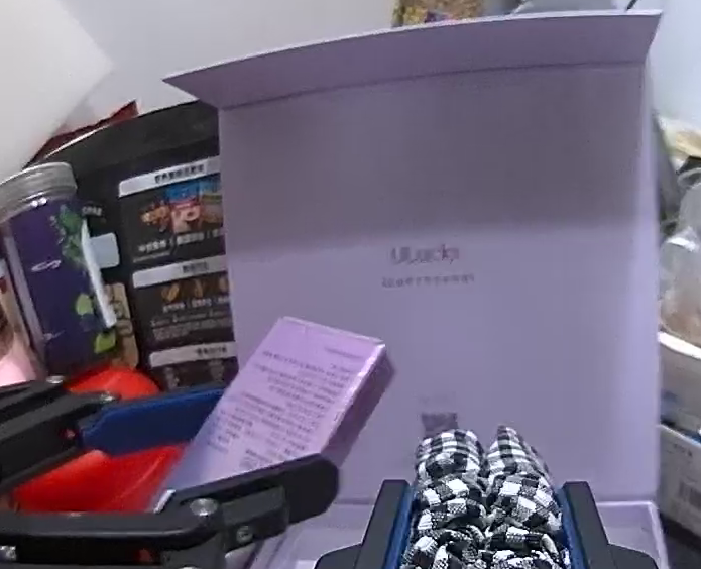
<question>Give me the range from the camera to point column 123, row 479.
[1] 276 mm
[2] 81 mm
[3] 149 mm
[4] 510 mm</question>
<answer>[1] 276 mm</answer>
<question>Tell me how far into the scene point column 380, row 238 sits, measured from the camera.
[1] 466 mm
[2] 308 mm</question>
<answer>[2] 308 mm</answer>
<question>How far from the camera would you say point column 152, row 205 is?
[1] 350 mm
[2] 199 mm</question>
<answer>[1] 350 mm</answer>
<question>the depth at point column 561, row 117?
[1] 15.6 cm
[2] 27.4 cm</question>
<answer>[2] 27.4 cm</answer>
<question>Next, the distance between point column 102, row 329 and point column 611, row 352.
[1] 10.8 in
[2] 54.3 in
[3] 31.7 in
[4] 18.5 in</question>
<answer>[1] 10.8 in</answer>
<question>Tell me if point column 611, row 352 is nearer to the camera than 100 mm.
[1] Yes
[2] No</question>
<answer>[2] No</answer>
